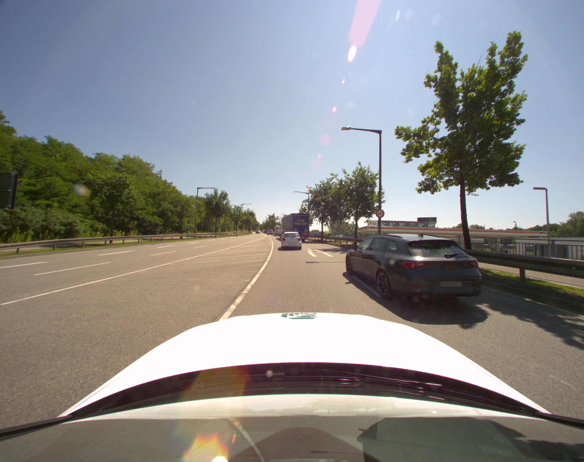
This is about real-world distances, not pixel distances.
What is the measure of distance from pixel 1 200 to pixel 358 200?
76.0 ft

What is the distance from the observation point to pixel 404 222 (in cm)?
3881

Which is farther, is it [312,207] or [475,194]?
[312,207]

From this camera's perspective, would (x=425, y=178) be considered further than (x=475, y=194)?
Yes

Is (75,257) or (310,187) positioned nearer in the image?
(75,257)

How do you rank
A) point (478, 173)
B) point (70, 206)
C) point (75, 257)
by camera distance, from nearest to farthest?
1. point (478, 173)
2. point (75, 257)
3. point (70, 206)

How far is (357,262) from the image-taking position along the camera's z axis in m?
6.59

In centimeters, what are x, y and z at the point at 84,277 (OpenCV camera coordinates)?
(-698, 157, 722)

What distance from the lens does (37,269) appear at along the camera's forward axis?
355 inches

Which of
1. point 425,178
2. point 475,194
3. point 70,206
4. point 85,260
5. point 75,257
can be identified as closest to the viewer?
point 475,194

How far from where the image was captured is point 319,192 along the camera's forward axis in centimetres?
3191

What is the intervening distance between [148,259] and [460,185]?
15183 millimetres

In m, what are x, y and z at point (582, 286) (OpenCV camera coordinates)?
(7.59, 1.48, 5.79)

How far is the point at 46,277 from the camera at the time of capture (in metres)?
7.31

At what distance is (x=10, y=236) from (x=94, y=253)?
395 inches

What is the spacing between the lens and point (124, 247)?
19866mm

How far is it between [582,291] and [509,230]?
145 ft

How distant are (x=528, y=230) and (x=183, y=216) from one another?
56781 mm

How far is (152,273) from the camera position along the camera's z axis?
7.92 metres

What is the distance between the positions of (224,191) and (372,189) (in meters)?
32.0

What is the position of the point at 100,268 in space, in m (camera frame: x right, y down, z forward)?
(-8.17, 1.58, 9.13)

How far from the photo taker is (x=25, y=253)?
1305cm

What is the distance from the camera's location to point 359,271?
6526 millimetres
